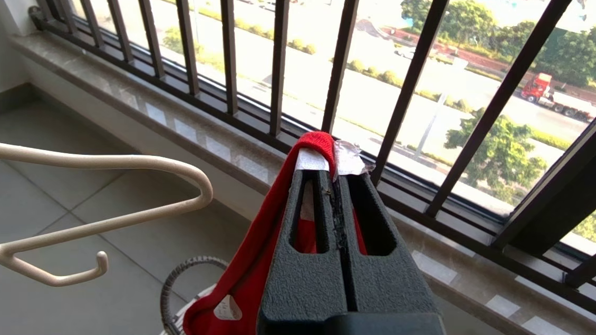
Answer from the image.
**Depth reading at the spot at pixel (546, 272)? No need to be exact.**
It's about 0.66 m away.

**Depth reading at the spot at pixel (163, 75)? No need to be exact.**
It's about 1.07 m away.

**Depth reading at the spot at pixel (515, 311)? No need to be exact.**
It's about 0.66 m away.

**Depth reading at the spot at pixel (542, 222)? No need to be exact.**
It's about 0.69 m away.

**Depth reading at the spot at pixel (412, 60)? No need to be exact.**
It's about 0.64 m away.

**Depth reading at the spot at pixel (481, 150)? No need to be exact.**
It's about 0.69 m away.

**how far away is the spot at pixel (478, 70) from the camera in this shot
No need to be exact.**
Depth: 0.60 m.

**Roughly how far is the spot at pixel (163, 75) from the spot at pixel (546, 272) in the actual scene? No need to be exact.**
Estimated: 1.11 m.

